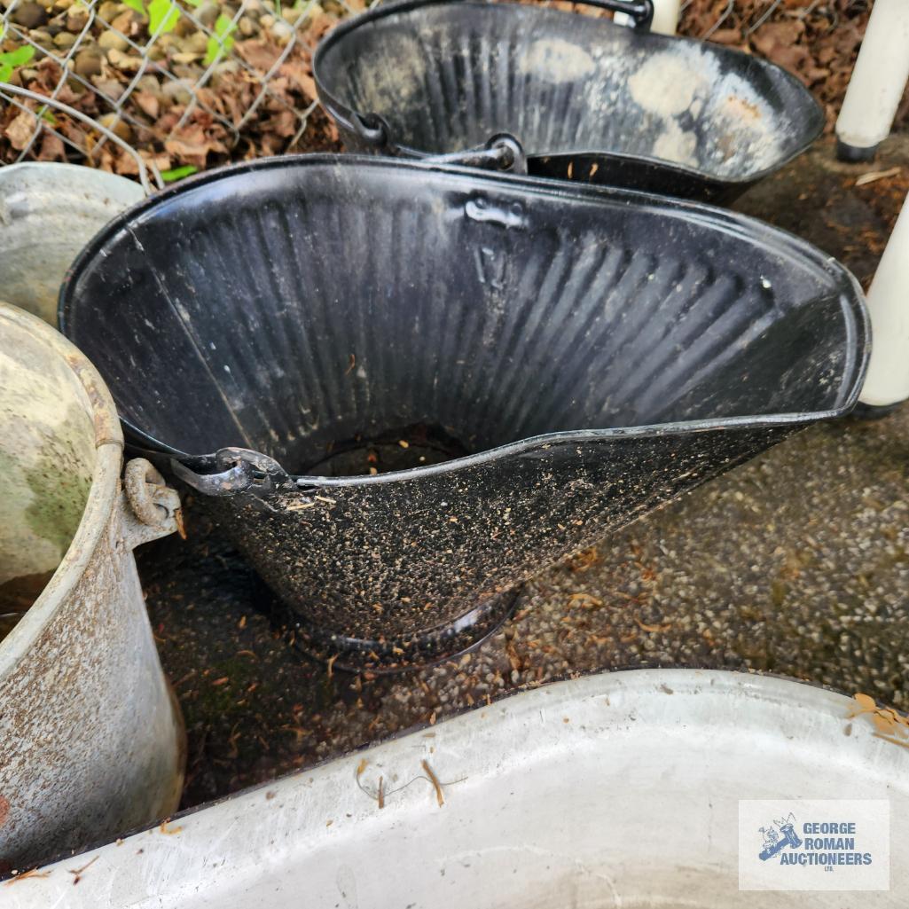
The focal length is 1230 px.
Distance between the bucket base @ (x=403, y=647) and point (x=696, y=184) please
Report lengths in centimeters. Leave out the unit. 33.3
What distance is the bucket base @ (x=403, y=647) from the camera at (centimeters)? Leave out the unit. 72.9
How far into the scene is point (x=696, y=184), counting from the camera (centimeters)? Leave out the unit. 75.6
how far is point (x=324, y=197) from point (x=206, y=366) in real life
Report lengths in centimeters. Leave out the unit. 12.1
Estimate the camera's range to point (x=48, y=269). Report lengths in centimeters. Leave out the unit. 77.0
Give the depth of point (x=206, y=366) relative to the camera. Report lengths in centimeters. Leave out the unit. 72.0
